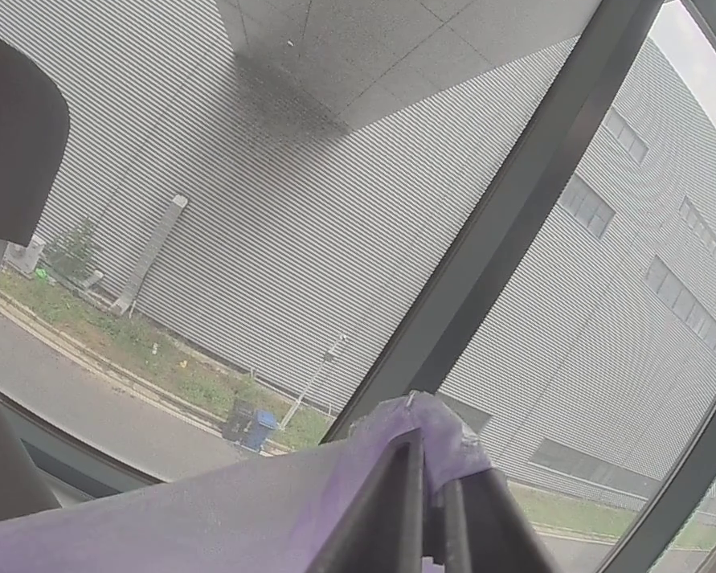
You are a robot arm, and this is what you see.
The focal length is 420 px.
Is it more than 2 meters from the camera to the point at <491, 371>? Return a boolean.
false

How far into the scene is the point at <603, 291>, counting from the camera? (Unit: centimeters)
approximately 101.9 centimeters

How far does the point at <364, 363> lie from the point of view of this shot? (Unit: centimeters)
approximately 97.0 centimeters

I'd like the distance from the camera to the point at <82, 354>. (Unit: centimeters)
approximately 84.4 centimeters

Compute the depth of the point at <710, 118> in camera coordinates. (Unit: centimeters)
approximately 95.2 centimeters

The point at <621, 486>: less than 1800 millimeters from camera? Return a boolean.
true

